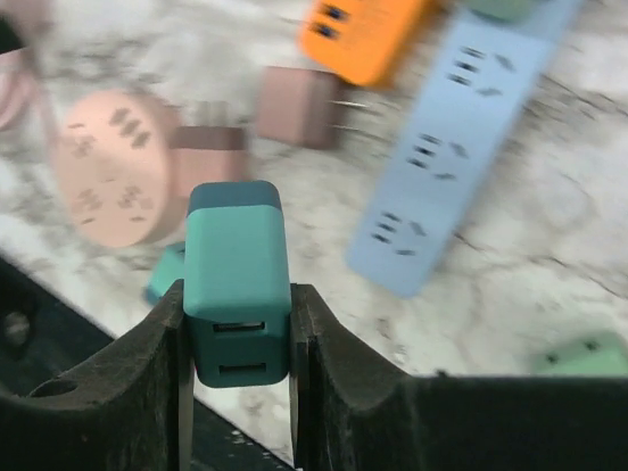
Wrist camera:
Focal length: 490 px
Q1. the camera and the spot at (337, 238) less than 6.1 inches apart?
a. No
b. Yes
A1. a

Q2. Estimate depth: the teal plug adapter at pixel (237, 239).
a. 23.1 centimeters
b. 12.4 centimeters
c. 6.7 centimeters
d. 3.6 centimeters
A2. b

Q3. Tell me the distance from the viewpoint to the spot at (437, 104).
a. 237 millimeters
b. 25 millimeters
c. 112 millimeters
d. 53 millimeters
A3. a

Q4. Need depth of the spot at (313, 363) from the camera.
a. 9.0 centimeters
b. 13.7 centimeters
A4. a

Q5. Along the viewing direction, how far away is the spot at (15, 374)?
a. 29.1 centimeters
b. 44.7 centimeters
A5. b

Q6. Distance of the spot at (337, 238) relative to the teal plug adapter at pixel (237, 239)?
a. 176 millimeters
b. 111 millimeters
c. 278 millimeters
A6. a

